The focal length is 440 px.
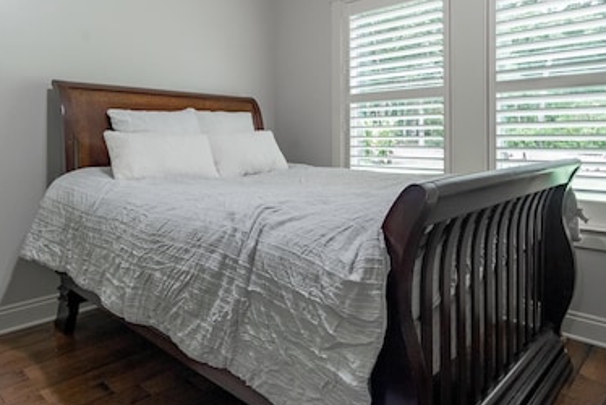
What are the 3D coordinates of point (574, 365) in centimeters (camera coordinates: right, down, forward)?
(123, 72, 202)

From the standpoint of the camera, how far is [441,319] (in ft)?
3.79

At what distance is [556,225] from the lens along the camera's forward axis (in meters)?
1.90

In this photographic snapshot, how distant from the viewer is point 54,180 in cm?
259

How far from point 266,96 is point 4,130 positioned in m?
1.86

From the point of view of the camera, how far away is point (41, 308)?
2.67 meters

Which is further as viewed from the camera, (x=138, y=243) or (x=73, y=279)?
(x=73, y=279)

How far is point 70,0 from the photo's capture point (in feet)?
8.30

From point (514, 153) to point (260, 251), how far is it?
5.79 ft

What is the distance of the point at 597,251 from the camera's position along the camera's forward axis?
2.17m

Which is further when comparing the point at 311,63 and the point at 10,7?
the point at 311,63

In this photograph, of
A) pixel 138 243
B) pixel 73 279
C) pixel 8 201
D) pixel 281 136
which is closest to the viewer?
pixel 138 243

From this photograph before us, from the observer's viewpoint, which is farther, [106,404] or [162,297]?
[106,404]

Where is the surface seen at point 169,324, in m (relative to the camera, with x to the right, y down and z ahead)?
(-0.43, 0.39, 1.53)

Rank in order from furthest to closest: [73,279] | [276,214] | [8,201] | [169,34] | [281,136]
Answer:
[281,136] → [169,34] → [8,201] → [73,279] → [276,214]

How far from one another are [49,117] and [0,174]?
1.28ft

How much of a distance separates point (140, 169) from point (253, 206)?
111cm

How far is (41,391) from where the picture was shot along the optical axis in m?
1.94

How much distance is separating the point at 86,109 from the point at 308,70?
65.0 inches

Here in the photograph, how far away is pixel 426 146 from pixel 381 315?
6.63 feet

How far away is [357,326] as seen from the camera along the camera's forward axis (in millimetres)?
987

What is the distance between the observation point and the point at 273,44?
3.65 m

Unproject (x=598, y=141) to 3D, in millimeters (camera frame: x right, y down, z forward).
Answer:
(1465, -305, 2067)
